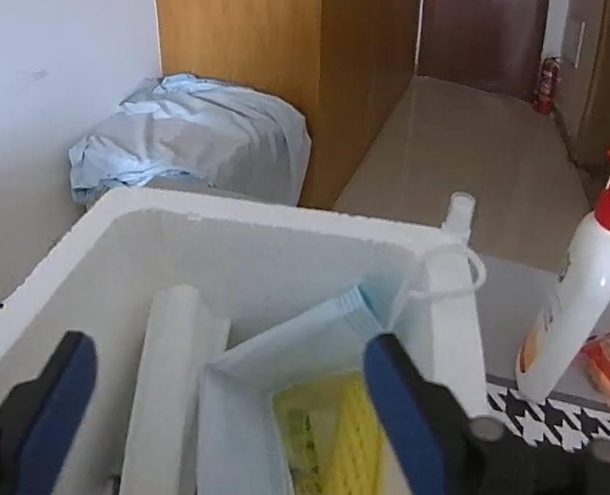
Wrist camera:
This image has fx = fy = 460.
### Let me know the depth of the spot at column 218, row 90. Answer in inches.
The camera is 53.7 inches from the spot at column 218, row 90.

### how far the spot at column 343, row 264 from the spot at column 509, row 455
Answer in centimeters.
~13.7 centimeters

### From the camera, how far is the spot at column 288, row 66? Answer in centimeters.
The camera is 130.6 centimeters from the spot at column 288, row 66.

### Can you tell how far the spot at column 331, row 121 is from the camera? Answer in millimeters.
About 1523 millimeters from the camera.

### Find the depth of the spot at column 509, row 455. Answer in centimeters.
Maybe 7.1 centimeters.

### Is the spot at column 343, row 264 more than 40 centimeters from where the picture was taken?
no

